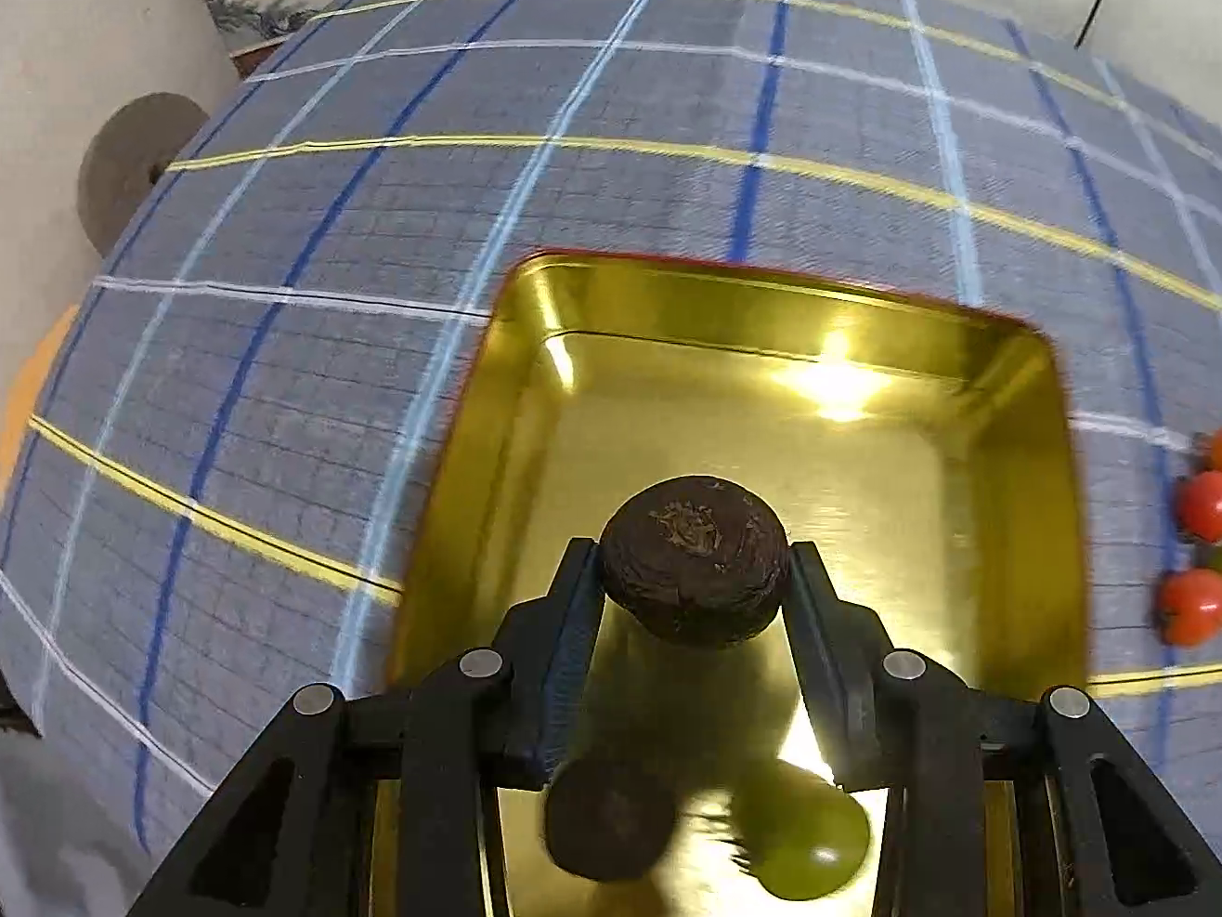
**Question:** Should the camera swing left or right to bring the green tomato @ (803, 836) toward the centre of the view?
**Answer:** right

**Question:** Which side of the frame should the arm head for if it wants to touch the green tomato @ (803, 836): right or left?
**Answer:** right

